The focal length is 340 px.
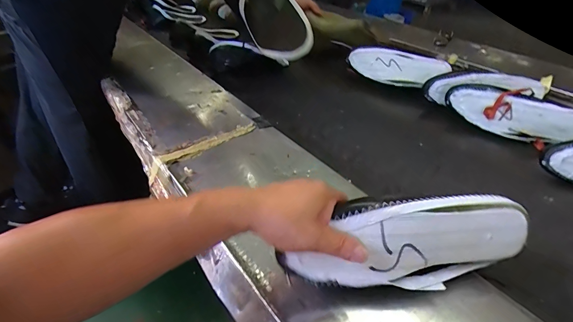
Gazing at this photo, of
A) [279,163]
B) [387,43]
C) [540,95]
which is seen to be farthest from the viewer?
[387,43]

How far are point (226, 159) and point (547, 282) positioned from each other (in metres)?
0.502

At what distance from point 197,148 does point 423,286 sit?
0.438 metres

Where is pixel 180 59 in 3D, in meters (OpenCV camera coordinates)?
(-0.305, -0.292, 0.968)

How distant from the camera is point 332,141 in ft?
2.287

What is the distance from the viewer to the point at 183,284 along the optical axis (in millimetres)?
1138

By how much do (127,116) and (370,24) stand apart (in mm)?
743

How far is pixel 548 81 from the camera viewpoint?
2.869ft

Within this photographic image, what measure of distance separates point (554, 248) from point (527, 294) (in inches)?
4.00

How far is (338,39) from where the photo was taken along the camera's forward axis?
3.477ft

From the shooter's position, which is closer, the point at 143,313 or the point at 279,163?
the point at 279,163

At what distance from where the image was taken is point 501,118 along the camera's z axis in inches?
28.17

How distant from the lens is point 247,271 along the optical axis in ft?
1.321

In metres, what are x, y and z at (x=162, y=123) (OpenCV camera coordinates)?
(-0.246, -0.075, 0.669)

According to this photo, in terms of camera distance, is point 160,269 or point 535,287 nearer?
point 160,269

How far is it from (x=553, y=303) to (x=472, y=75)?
1.751 ft

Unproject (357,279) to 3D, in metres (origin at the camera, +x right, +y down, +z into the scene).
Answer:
(0.074, 0.124, 0.352)

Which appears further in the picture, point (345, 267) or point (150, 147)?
point (150, 147)

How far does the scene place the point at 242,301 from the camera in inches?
15.29

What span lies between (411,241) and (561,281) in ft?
0.816

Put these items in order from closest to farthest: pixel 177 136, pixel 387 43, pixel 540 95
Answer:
pixel 177 136
pixel 540 95
pixel 387 43

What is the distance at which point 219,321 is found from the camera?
1.050m

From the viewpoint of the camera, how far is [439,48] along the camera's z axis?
1.174 metres
